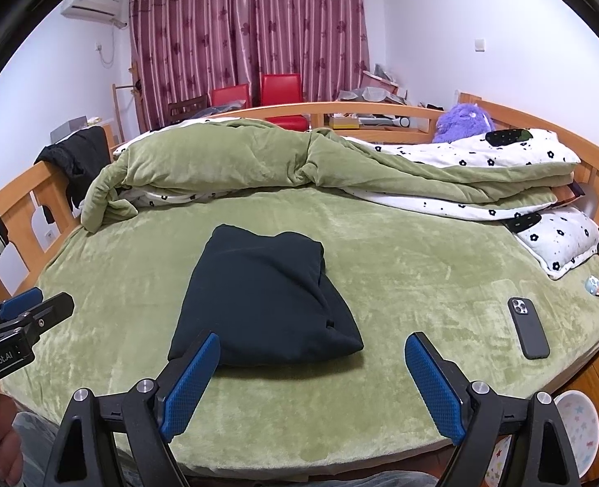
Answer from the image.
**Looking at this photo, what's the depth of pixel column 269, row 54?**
189.9cm

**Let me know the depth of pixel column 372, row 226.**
63.5cm

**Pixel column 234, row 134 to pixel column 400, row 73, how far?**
192.3cm

